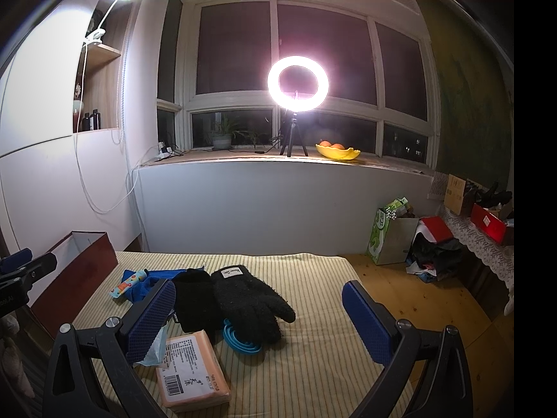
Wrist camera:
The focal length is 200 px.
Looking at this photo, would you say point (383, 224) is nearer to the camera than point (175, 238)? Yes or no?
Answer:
Yes.
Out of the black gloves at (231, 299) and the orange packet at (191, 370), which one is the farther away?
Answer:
I think the black gloves.
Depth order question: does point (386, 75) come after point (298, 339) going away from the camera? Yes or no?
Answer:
Yes.
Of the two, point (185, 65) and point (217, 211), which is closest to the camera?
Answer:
Point (217, 211) is in front.
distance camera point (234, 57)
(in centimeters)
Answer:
The camera is 111.8 cm from point (234, 57).
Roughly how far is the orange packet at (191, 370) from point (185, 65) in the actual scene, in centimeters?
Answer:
Roughly 174.2 cm.
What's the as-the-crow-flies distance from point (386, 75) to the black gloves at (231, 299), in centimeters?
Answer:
197.0 cm
